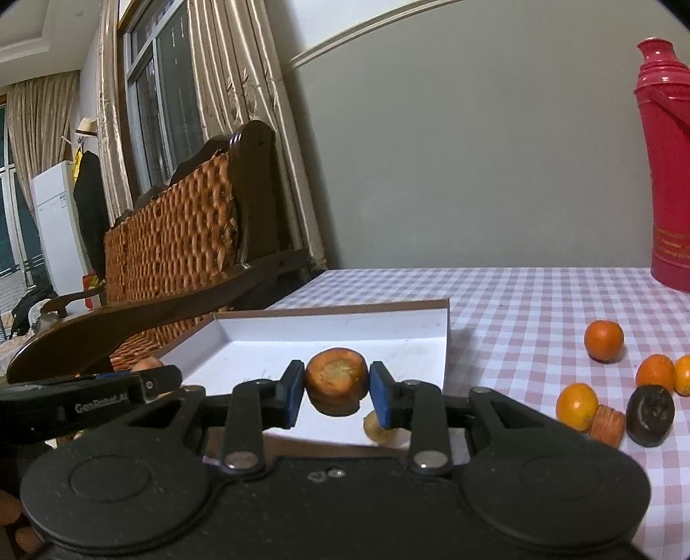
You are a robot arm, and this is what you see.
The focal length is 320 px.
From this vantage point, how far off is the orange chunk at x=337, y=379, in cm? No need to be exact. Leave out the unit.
13

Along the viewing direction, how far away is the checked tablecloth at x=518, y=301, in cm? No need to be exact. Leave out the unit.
38

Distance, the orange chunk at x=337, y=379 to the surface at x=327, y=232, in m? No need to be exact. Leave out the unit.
0.69

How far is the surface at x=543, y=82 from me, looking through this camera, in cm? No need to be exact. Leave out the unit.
38

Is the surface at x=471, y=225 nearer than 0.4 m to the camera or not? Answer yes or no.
No

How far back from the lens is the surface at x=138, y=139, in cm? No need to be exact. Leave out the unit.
158

